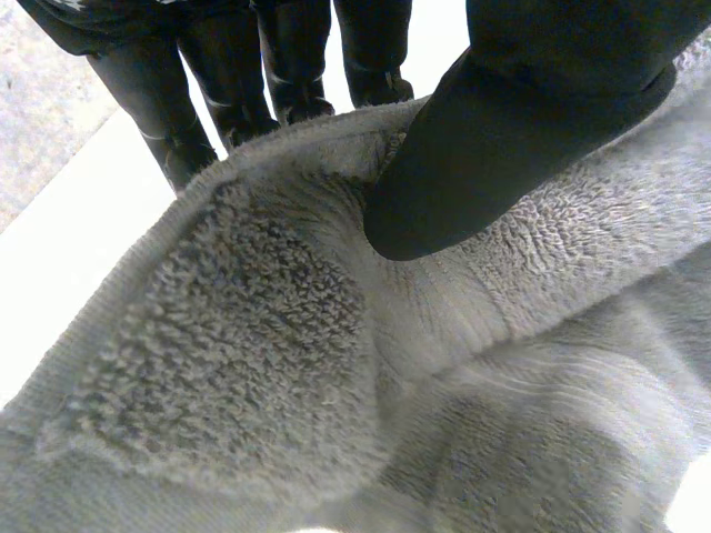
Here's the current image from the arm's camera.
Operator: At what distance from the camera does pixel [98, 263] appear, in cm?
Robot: 44.0cm.
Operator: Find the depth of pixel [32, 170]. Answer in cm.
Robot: 56.4cm.
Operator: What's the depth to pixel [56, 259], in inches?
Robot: 18.8in.
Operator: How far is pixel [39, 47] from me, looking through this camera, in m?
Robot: 0.522m.
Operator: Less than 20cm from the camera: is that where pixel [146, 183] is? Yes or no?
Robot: No.
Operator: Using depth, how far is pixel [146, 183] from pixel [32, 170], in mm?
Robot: 213mm.
